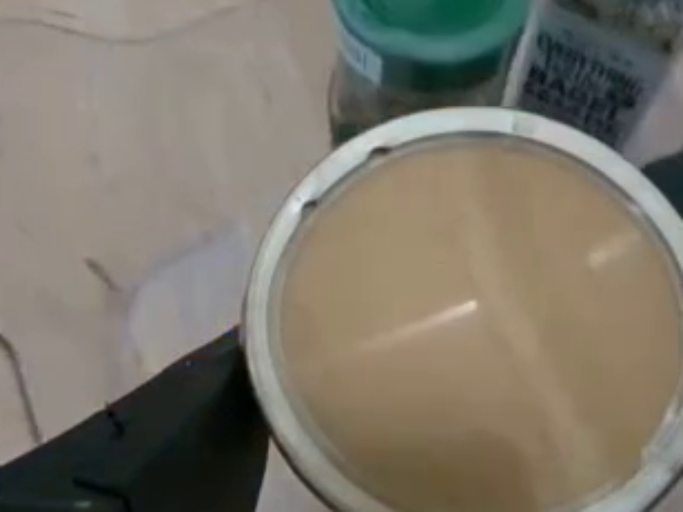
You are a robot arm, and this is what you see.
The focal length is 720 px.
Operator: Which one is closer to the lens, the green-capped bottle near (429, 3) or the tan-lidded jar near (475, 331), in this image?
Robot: the tan-lidded jar
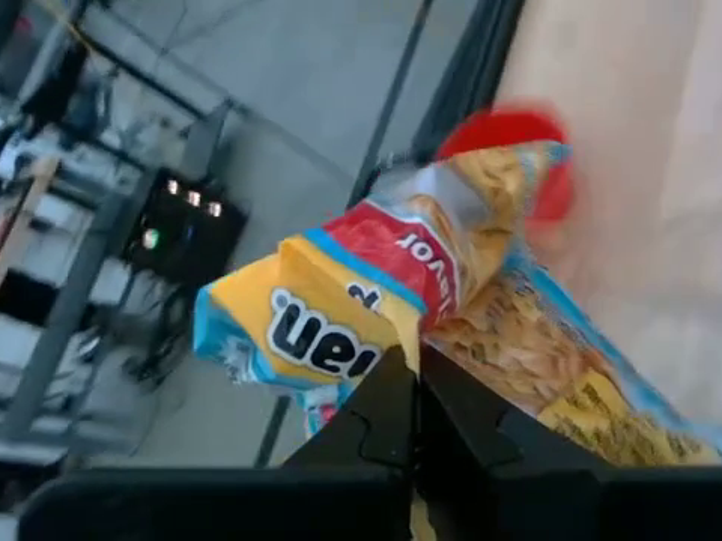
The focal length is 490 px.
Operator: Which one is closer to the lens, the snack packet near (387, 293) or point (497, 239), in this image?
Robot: the snack packet near (387, 293)
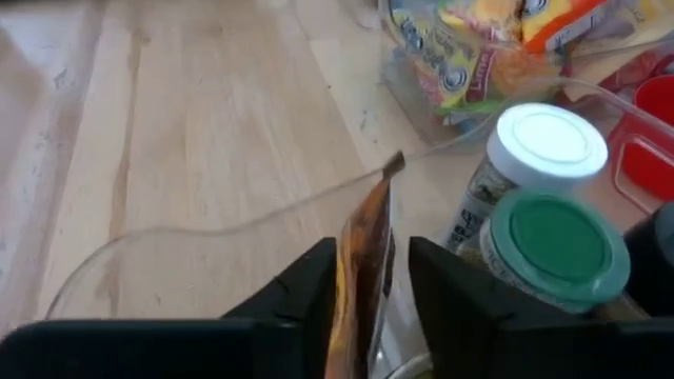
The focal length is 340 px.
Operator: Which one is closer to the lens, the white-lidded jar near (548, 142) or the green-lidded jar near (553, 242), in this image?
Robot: the green-lidded jar
